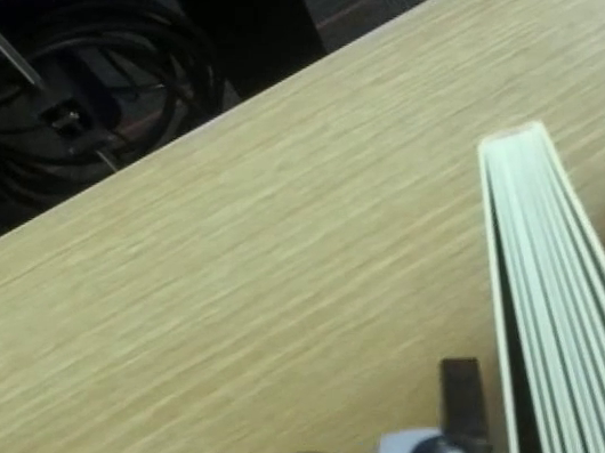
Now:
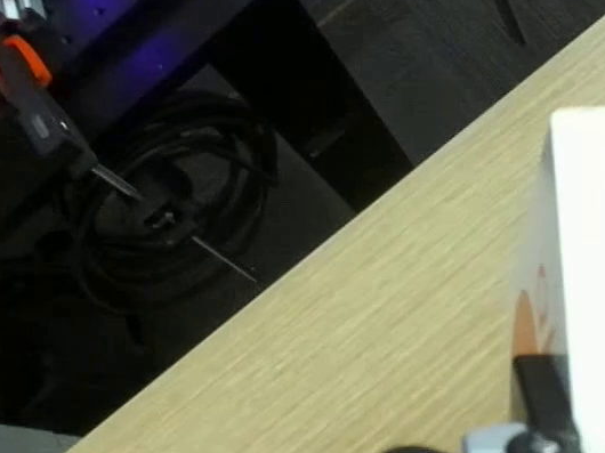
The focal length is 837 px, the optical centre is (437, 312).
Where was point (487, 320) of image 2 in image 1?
[400, 222]
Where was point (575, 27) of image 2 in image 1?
hidden
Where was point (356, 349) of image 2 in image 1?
[233, 239]
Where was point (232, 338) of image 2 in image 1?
[85, 209]
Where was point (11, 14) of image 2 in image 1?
out of view
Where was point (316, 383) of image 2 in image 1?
[176, 274]
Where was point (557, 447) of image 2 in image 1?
on the gripper
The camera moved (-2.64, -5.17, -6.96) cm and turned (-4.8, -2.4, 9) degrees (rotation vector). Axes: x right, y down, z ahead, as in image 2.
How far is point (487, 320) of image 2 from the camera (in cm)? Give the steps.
Same point in image 1: (400, 222)
Lens distortion: small
Corrected for the turn = (400, 222) rotated by (4.8, 2.4, -9) degrees = (415, 155)
Parallax in y = 155 − 320 = -165 px
Pixels from centre = 155 − 312 = -157 px
Depth = (focal length × move down − pixels from centre × move ahead) ÷ parallax = (837 × (-5.17) − (-157) × (-6.96)) ÷ (-165) = (-4327.29 − 1092.72) ÷ (-165) = -5420.01 ÷ (-165) = 32.8 cm
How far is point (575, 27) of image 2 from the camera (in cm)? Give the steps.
Same point in image 1: hidden, so can't triangulate
Depth by eye ≈ 113.9 cm
